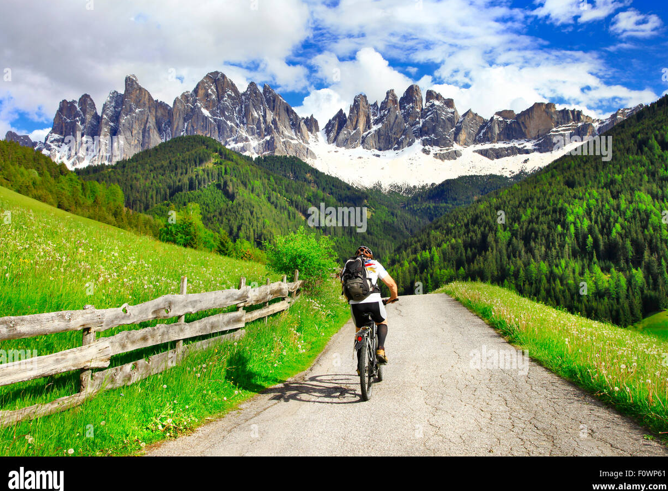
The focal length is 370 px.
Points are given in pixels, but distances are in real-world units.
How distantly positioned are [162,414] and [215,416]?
3.14 ft

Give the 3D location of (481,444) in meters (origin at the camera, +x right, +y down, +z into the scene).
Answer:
(1.92, 2.60, 4.80)

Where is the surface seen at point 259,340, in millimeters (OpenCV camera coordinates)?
(-1973, 2538, 9869)

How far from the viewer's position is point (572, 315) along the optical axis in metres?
18.3

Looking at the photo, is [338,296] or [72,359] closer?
[72,359]

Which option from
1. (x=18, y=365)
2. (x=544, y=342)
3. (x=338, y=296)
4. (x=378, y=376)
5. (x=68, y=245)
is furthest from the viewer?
(x=338, y=296)

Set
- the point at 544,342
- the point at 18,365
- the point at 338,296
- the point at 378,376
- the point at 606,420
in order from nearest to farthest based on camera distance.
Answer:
the point at 18,365, the point at 606,420, the point at 378,376, the point at 544,342, the point at 338,296

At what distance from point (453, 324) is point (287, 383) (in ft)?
29.1

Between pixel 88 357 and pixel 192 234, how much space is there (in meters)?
61.6

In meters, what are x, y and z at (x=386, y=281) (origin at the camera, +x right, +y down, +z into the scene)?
(1.05, 0.74, 7.41)

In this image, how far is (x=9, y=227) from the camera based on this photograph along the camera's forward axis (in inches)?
486

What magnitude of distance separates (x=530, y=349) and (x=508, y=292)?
14955 millimetres

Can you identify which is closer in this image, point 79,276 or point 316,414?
point 316,414

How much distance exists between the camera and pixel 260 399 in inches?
285

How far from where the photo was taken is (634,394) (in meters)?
5.80

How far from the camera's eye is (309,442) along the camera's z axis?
5.05 m

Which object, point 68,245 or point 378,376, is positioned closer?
point 378,376

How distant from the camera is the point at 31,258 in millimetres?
9252

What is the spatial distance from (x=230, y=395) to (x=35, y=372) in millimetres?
3518

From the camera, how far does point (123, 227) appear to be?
61.1 m

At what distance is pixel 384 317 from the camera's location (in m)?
7.86

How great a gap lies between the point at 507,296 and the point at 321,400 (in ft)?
55.5

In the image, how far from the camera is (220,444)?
510 cm
